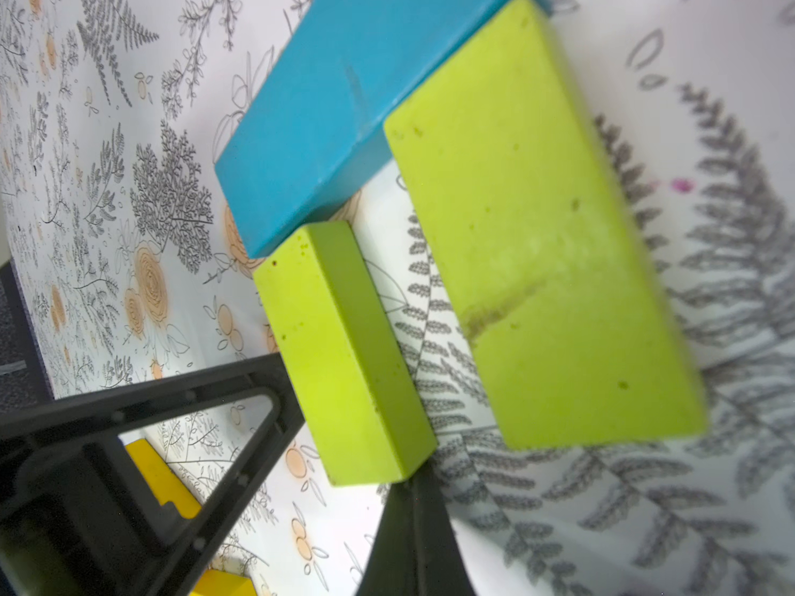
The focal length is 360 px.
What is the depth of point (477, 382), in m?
0.08
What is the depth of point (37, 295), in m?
0.41
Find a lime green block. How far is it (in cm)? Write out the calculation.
Pixel: (558, 298)
Edges: (454, 54), (615, 440)
Size in the image = sqrt((615 - 454)^2 + (440 - 54)^2) = 418 px
True size ≈ 5.9 cm
Distance = focal length * true size / size in the image = 360 * 5.9 / 418 = 5.1 cm
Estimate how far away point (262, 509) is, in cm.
16.1
